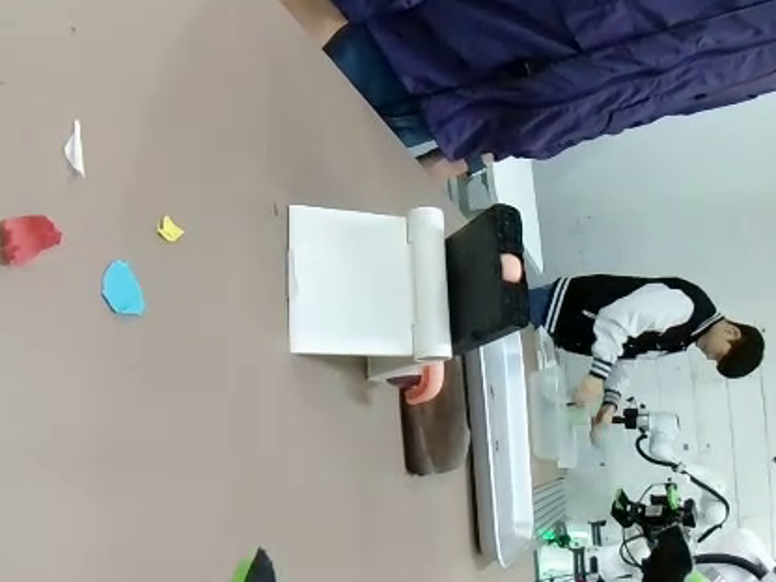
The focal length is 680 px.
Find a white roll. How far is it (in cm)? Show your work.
Position in the image: (428, 222)
Endpoints: (423, 207), (433, 358)
Size in the image = √((433 − 423)² + (358 − 207)²) = 151 px
Actual size ≈ 10.7 cm
Distance from the camera = focal length × actual size / size in the image = 680 × 10.7 / 151 = 48.2 cm
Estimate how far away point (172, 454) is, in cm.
30.9
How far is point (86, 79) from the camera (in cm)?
27.0
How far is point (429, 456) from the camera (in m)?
0.638
